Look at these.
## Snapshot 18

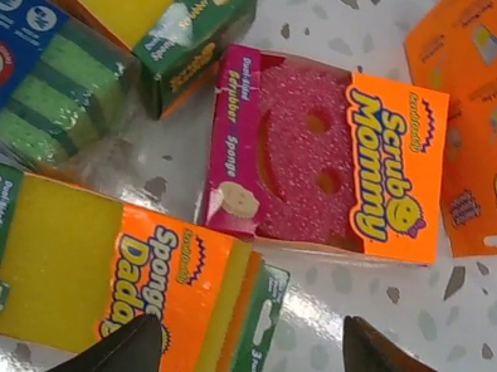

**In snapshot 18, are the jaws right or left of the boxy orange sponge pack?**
left

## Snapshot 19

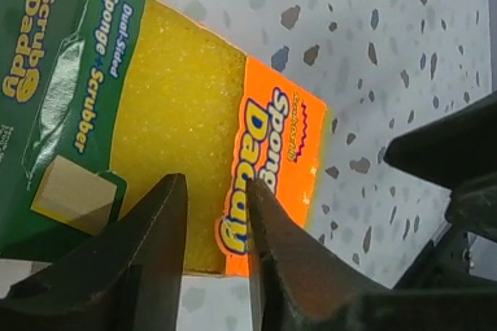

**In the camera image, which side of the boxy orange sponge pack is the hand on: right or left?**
right

